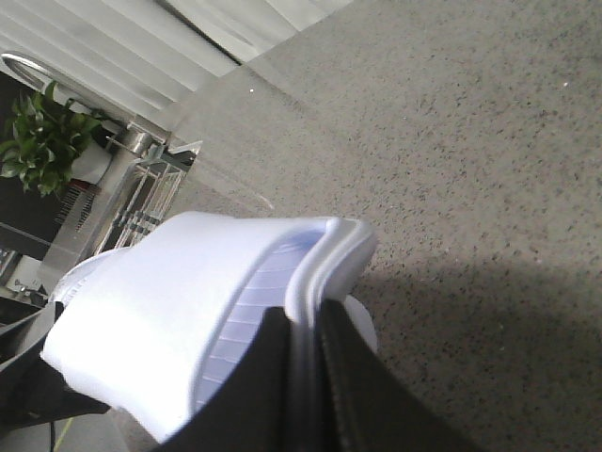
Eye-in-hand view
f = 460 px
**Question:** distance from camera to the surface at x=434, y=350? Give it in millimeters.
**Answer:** About 282 millimeters.

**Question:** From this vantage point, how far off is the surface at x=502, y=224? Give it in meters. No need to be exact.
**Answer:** About 0.29 meters.

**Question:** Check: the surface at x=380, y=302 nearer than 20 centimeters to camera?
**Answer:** No.

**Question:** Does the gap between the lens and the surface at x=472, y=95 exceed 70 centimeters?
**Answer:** No.

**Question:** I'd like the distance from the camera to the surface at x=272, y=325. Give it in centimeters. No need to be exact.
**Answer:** About 10 centimeters.

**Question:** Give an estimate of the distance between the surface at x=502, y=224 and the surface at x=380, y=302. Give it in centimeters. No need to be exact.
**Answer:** About 10 centimeters.

